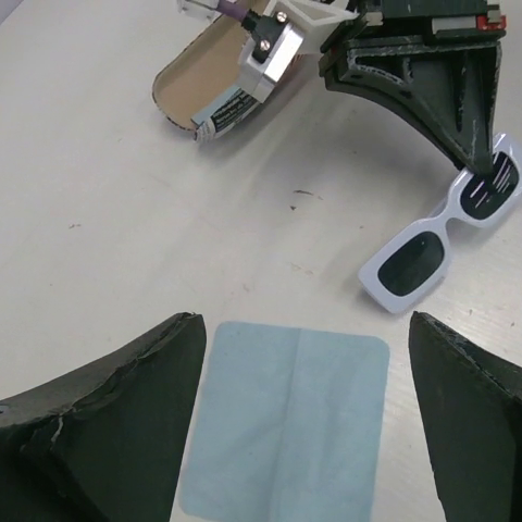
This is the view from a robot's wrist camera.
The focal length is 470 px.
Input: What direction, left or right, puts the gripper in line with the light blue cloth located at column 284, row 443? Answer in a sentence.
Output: Measured against the claw, the light blue cloth located at column 284, row 443 lies left.
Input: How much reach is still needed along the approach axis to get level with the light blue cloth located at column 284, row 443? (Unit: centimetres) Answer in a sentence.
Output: Ignoring sideways offset, the light blue cloth located at column 284, row 443 is ahead of the fingertips along the approach axis by 3.4 cm.
